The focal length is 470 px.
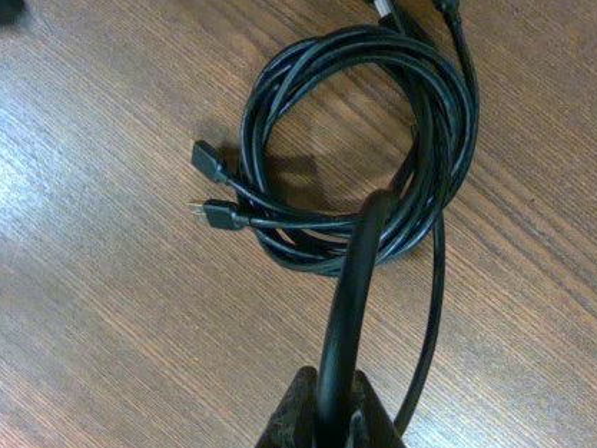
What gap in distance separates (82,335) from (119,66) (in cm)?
15.8

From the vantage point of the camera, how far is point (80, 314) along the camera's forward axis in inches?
11.12

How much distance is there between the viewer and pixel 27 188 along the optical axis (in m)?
0.286

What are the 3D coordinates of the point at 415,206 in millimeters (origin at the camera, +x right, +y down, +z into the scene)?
(55, -8, 213)

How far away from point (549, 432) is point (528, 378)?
0.031 metres

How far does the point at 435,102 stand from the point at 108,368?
0.771ft

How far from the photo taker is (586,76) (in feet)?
0.753

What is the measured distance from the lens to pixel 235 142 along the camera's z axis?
0.263m

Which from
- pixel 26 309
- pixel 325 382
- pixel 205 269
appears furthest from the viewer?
pixel 26 309

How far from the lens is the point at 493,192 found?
0.239 m

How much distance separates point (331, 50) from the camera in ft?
0.711

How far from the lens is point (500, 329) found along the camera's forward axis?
0.240m

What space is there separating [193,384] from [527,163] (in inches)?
8.72

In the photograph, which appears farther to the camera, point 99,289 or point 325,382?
point 99,289

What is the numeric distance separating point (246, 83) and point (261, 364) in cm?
15.7

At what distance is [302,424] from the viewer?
0.069 meters

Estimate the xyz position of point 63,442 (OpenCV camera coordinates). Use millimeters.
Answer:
(-139, 130, 287)

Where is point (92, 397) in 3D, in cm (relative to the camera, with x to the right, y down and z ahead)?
(-12.0, 10.2, 28.3)

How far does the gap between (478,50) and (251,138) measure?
12.9 centimetres

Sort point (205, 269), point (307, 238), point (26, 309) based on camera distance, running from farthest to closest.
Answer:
point (26, 309)
point (205, 269)
point (307, 238)

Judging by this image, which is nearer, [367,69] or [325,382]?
[325,382]

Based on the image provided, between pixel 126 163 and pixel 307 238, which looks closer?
pixel 307 238

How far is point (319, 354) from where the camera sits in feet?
0.845
